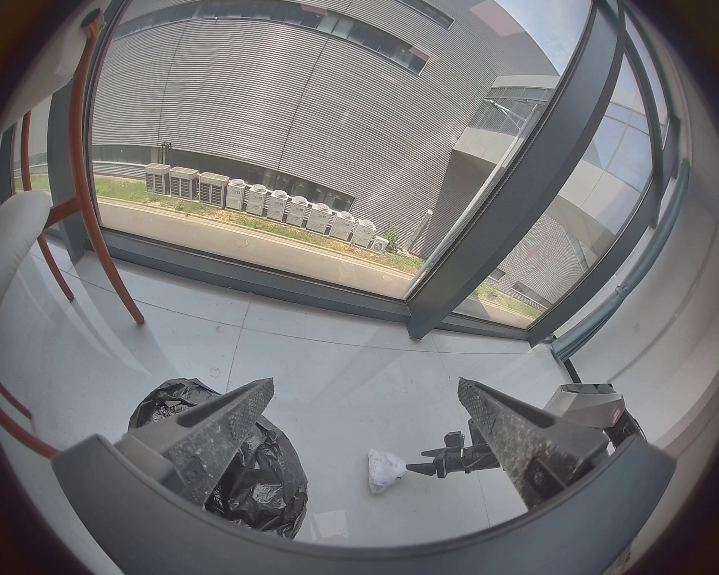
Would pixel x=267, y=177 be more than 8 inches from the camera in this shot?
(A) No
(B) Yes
B
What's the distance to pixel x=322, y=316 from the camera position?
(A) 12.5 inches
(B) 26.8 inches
B
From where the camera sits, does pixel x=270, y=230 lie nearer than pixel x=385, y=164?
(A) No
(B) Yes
A
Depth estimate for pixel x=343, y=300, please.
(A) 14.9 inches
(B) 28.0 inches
B
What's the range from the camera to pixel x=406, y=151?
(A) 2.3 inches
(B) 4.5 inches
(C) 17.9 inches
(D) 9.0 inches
C
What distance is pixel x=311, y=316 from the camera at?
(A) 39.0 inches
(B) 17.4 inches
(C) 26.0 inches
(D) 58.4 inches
C
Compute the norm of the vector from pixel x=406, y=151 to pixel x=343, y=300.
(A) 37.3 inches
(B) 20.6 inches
B
